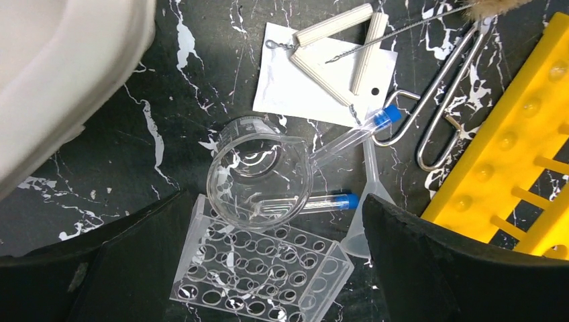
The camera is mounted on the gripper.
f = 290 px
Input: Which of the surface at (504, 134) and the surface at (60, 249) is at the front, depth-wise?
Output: surface at (60, 249)
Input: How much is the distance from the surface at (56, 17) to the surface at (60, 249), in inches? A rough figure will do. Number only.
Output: 6
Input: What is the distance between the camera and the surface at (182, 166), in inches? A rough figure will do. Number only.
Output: 9
